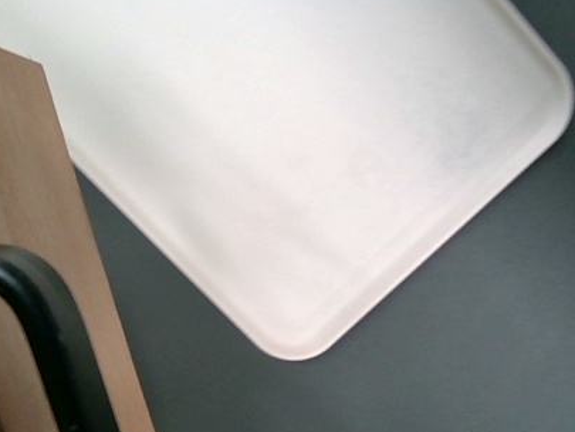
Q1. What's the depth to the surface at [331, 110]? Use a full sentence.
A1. From where the picture was taken, the surface at [331, 110] is about 362 mm away.

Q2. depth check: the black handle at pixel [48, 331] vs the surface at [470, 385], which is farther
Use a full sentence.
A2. Ranking the black handle at pixel [48, 331] and the surface at [470, 385] by depth, the farther comes out as the surface at [470, 385].

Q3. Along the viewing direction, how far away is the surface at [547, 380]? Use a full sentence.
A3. The z-distance from the camera to the surface at [547, 380] is 369 mm.

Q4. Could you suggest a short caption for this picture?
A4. Rounded corner of a pale tray

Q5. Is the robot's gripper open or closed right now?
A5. I can't tell, because no gripper fingers are clearly visible in the photo.

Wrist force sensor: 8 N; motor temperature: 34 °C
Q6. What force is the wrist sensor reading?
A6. The wrist force sensor reads 8 N.

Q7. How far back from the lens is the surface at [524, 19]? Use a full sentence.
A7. The surface at [524, 19] is at a depth of 347 mm.

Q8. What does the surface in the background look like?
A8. It is a plain, dark grey surface.

